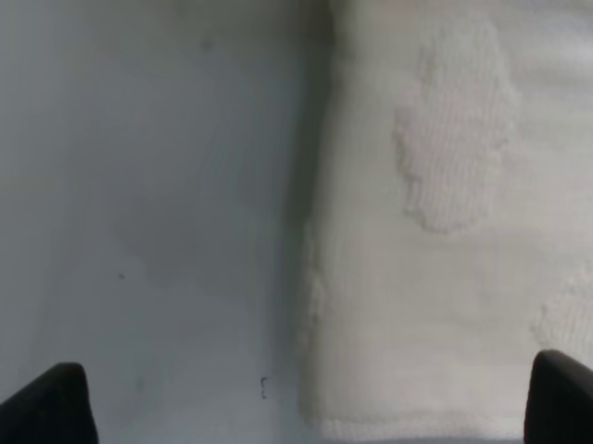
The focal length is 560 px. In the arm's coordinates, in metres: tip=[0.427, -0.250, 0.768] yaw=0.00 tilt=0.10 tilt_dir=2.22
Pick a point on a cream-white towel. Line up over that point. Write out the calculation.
Cream-white towel: at (449, 268)
Where the gripper would land: (318, 308)
Gap right in the image: about 0.036 m
Gap up in the image: about 0.007 m
Image right, in the arm's axes = (cos(yaw), sin(yaw)) = (cos(0.00), sin(0.00)) = (1.000, 0.000)
Image up, in the arm's axes = (-sin(yaw), cos(yaw)) = (0.000, 1.000)
Move = gap right * image right + gap up * image up = 0.036 * (1.000, 0.000) + 0.007 * (0.000, 1.000) = (0.036, 0.007) m
Goal = tip + move = (0.427, -0.250) + (0.036, 0.007) = (0.463, -0.243) m
Distance to move = sqrt(0.036^2 + 0.007^2) = 0.037 m
Lined up to begin with (within 0.02 m)? 0.037 >= 0.02, so no
